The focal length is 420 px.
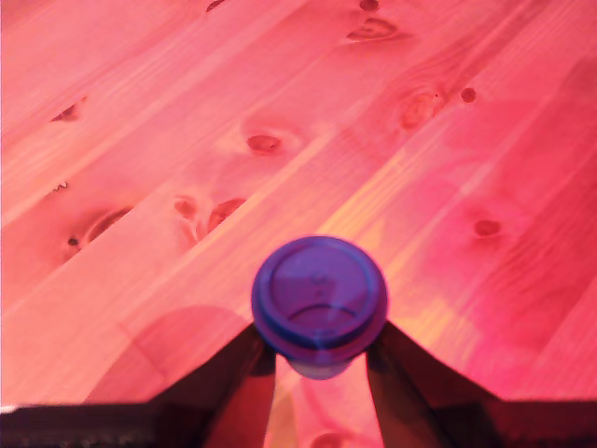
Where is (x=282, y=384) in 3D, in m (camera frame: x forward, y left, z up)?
(0.227, 0.010, -0.084)

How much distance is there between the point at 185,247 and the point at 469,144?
19.9 centimetres

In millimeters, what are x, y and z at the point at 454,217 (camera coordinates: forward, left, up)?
(265, -96, 6)

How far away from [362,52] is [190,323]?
229mm

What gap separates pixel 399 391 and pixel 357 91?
0.254 metres

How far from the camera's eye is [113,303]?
243mm

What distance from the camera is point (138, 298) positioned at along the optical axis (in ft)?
0.802

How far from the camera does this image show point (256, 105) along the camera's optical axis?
0.978 ft

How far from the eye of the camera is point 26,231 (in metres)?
0.260

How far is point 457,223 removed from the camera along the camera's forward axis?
10.37 inches

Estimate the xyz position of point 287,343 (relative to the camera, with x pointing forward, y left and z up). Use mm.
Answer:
(93, 3, -26)

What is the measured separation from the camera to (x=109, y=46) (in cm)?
31.8

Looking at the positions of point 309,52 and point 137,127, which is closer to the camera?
point 137,127

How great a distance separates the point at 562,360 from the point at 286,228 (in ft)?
0.563

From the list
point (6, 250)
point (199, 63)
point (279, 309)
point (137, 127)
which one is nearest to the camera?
point (279, 309)

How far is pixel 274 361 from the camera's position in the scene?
4.58 inches

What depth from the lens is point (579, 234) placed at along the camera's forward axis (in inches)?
10.27

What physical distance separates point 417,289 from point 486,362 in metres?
0.052

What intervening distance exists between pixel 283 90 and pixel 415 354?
0.247 meters

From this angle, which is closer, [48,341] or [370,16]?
[48,341]

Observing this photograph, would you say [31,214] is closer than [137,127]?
Yes

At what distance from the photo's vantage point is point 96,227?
0.857 feet

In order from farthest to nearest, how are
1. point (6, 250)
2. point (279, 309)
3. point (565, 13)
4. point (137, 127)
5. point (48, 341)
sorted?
point (565, 13)
point (137, 127)
point (6, 250)
point (48, 341)
point (279, 309)
